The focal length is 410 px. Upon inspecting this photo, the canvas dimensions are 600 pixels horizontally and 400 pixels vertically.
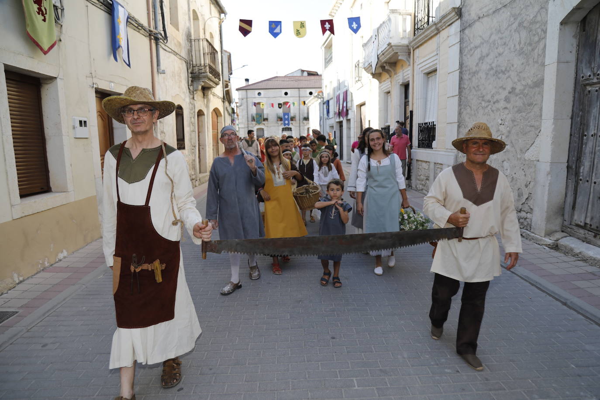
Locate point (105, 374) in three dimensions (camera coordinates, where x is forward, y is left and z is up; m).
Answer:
(3.11, 1.49, -1.34)

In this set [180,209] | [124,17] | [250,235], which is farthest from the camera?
[124,17]

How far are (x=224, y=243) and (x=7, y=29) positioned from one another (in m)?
4.51

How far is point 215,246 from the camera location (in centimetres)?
262

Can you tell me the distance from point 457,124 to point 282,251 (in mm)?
8040

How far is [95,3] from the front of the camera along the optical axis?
732cm

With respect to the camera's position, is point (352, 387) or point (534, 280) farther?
point (534, 280)

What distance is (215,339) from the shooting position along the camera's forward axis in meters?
3.66

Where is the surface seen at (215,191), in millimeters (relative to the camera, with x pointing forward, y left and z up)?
(4812, 1001, 96)

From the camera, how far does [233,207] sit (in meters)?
4.77

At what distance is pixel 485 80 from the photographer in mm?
8141

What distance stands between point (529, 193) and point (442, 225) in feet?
14.9

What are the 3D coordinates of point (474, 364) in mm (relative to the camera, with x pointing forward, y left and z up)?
(3100, -1328, -1258)

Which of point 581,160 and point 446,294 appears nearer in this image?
point 446,294

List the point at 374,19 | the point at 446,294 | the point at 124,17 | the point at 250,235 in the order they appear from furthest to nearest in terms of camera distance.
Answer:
the point at 374,19
the point at 124,17
the point at 250,235
the point at 446,294

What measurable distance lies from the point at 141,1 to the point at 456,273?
32.5 ft

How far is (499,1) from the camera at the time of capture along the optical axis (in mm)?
7453

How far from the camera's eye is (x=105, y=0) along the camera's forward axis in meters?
7.64

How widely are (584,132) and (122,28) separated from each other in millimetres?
8452

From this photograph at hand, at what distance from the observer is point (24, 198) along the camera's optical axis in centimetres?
563

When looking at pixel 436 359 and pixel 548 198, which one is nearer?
pixel 436 359

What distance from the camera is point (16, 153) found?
5.60 meters

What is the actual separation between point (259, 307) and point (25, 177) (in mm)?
4047
